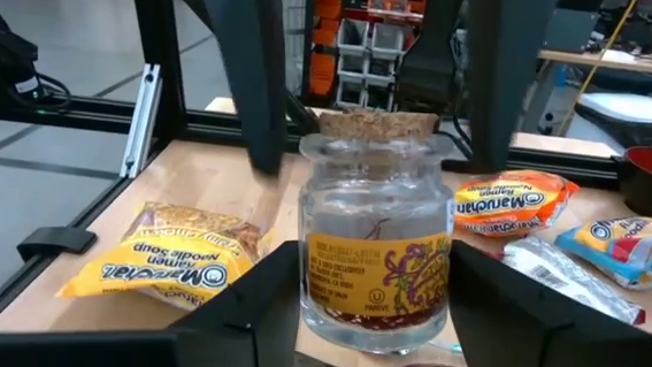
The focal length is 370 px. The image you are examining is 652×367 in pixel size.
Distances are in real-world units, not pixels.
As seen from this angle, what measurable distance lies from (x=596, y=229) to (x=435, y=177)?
16.39 inches

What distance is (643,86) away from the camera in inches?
87.73

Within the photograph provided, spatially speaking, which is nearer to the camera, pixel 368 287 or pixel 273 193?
pixel 368 287

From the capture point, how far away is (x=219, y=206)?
428 mm

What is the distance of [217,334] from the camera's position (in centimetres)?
5.5

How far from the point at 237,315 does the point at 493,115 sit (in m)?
0.067

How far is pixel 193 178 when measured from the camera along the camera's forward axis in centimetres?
47.2

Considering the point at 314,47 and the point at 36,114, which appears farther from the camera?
the point at 314,47

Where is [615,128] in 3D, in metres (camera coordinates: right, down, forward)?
(1.377, -0.263, 1.722)

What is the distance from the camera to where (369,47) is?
1999 millimetres

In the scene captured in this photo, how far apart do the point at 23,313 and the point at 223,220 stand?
0.166 metres

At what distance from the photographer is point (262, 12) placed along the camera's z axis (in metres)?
0.087

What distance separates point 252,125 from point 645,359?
7.8 centimetres

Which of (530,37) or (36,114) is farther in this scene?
(36,114)

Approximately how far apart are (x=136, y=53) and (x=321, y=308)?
4000 mm

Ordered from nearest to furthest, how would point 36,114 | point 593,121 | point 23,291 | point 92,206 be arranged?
point 23,291 < point 92,206 < point 36,114 < point 593,121

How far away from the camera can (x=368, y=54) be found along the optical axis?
79.62 inches

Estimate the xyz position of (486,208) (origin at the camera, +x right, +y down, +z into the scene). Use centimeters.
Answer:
(17.8, 2.8, 40.5)

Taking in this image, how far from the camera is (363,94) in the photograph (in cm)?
216.2

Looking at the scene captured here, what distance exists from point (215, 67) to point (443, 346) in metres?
3.453

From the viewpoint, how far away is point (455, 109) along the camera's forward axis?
0.520m

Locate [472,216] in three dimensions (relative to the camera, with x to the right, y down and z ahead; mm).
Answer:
(165, 38, 414)

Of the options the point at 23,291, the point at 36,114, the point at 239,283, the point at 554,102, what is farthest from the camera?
the point at 554,102
